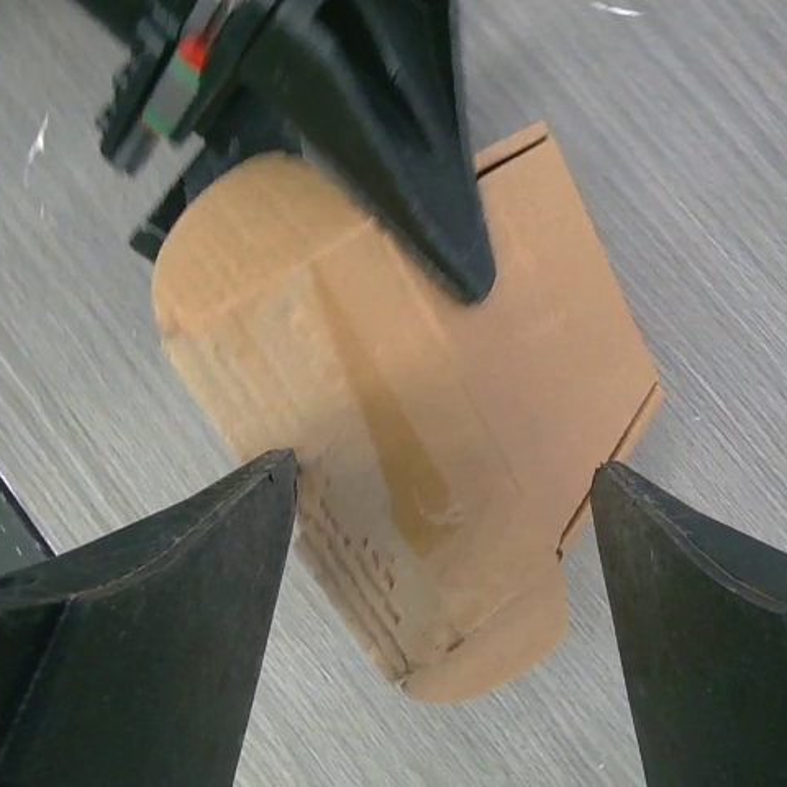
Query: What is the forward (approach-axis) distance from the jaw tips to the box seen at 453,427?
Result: Approximately 15 mm.
